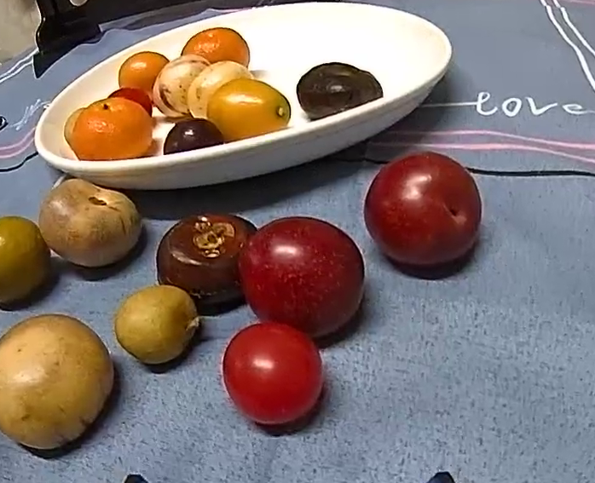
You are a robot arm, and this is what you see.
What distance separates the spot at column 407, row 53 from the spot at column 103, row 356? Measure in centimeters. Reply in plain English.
The straight-line distance between the spot at column 407, row 53 and the spot at column 103, row 356 is 25.8 centimeters.
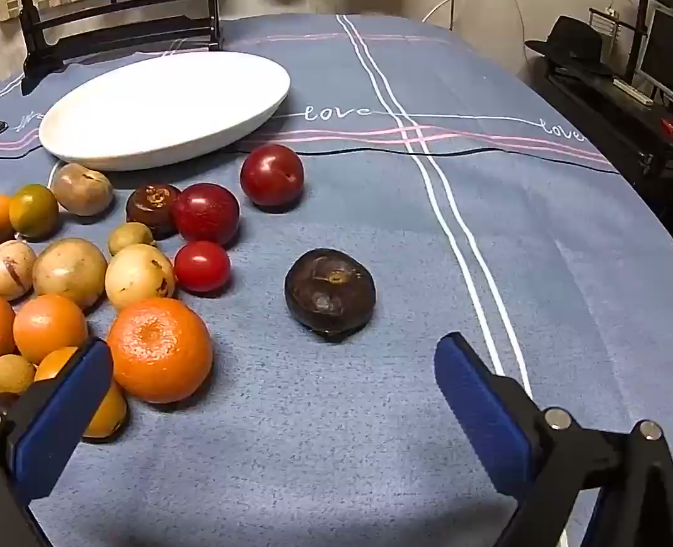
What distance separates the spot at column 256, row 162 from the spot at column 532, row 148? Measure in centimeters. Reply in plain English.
The straight-line distance between the spot at column 256, row 162 and the spot at column 532, row 148 is 25.0 centimeters.
